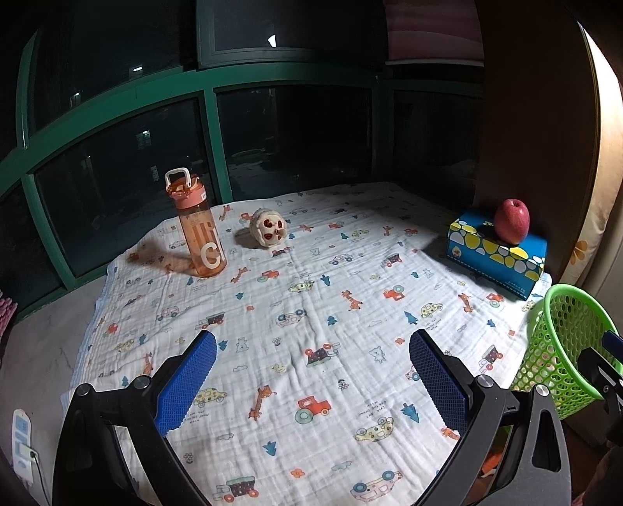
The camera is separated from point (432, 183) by 749 millimetres.
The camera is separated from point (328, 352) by 324 millimetres.
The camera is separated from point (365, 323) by 361 millimetres.
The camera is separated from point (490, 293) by 365 millimetres.
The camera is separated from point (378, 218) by 653 millimetres.
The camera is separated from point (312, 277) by 463 millimetres.
